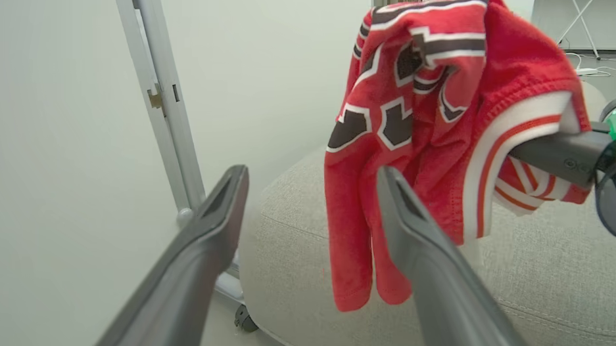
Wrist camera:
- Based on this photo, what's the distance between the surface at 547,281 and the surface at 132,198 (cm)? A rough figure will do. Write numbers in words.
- sixty-three centimetres
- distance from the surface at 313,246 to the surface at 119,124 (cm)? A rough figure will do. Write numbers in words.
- forty centimetres
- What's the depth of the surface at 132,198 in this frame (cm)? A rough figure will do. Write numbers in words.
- sixty centimetres
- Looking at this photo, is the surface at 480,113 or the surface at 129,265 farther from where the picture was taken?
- the surface at 129,265
